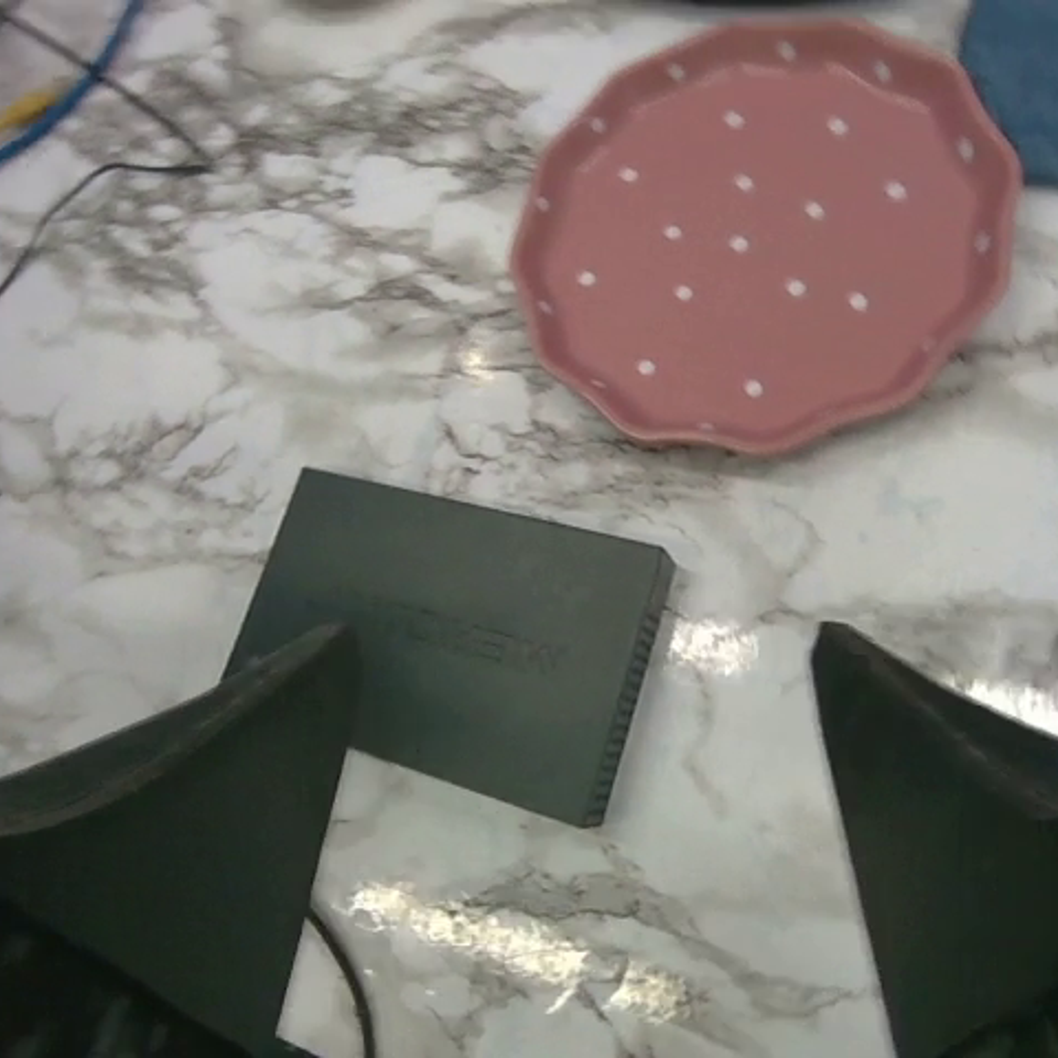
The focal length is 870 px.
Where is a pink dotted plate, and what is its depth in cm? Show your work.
Position in the image: (765, 236)
Opposite edges: (529, 325), (1006, 142)
Span in the image = √((1006 − 529)² + (325 − 142)²) = 511 px
Physical span ≈ 19.1 cm
Distance from the camera = focal length × physical span ÷ span in the image = 870 × 19.1 ÷ 511 = 32.5 cm
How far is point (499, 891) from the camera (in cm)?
31.1
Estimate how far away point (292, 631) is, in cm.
33.5
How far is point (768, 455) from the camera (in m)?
0.331
